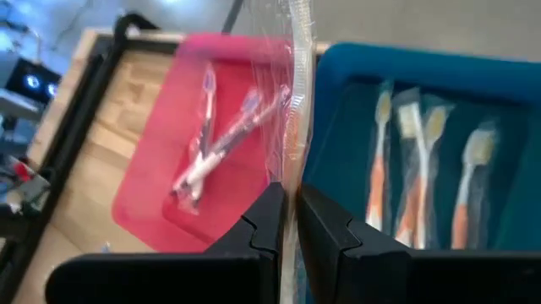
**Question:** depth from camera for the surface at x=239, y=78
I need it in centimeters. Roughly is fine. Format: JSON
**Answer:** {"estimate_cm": 37}

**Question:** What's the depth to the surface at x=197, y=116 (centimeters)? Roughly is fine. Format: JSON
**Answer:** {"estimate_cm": 38}

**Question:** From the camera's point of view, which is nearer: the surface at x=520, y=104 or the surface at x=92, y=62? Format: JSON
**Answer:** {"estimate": "surface at x=520, y=104"}

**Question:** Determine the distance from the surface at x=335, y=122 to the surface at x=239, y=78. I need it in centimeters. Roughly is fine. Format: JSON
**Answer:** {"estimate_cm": 15}

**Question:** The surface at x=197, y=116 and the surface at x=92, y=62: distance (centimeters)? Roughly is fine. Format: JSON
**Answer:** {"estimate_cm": 31}

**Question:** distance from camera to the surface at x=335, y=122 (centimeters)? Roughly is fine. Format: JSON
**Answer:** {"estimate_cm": 30}

